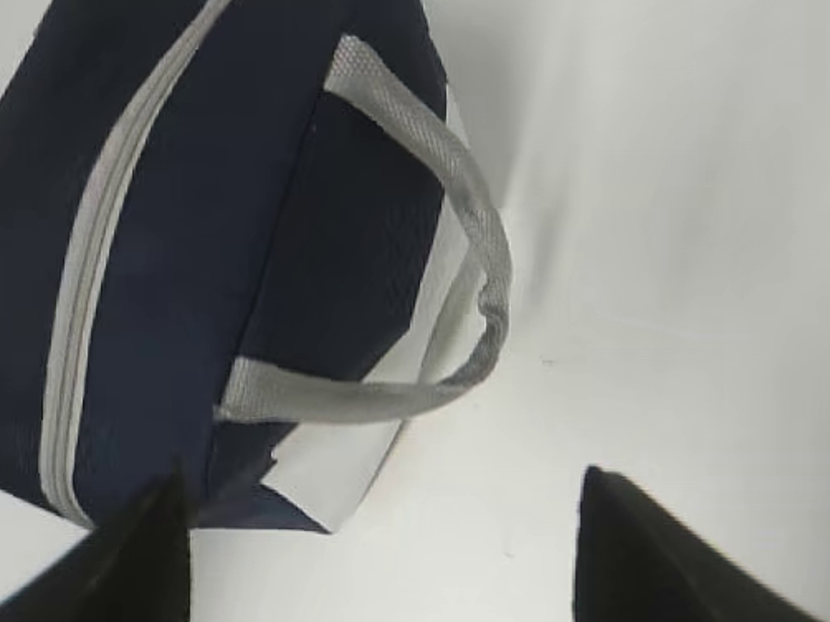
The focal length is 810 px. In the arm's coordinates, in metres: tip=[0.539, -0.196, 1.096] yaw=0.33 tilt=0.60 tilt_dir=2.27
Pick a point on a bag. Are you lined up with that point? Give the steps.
Bag: at (204, 214)
Where the gripper would land if lowered vertically: (516, 486)
Offset right in the picture ≈ -0.081 m
Offset up in the picture ≈ 0.089 m
Picture right, in the arm's axes = (cos(yaw), sin(yaw)) = (cos(0.33), sin(0.33)) = (0.946, 0.324)
Picture up, in the arm's axes = (-sin(yaw), cos(yaw)) = (-0.324, 0.946)
Move = offset right * picture right + offset up * picture up = -0.081 * (0.946, 0.324) + 0.089 * (-0.324, 0.946) = (-0.105, 0.058) m
Goal = tip + move = (0.539, -0.196) + (-0.105, 0.058) = (0.434, -0.138) m
Length of the move = sqrt((-0.105)^2 + 0.058^2) = 0.120 m
Lined up (within 0.02 m)? 0.120 >= 0.02, so no
